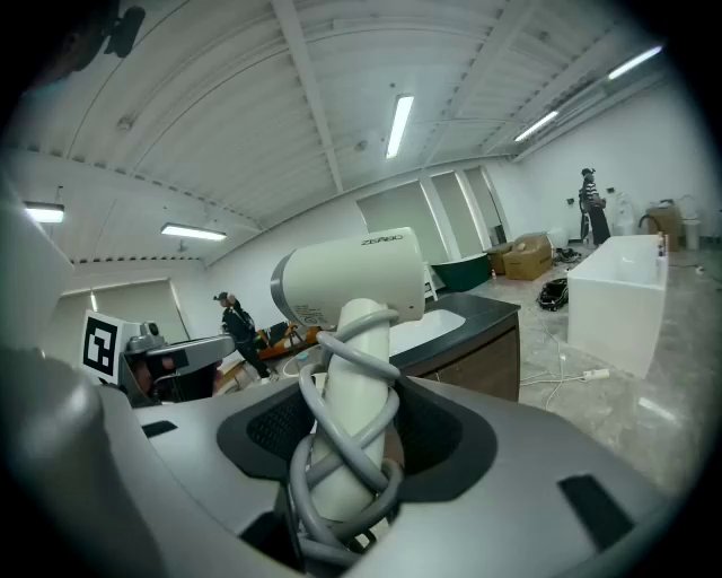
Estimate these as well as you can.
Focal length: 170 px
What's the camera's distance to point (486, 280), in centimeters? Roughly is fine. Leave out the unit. 296
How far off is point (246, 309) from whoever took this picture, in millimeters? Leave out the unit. 3579
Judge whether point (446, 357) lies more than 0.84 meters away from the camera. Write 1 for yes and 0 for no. 0
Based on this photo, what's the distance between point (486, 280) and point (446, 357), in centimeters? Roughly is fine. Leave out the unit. 338
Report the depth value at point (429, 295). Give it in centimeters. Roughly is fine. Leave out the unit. 312
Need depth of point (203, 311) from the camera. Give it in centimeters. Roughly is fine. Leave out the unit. 308
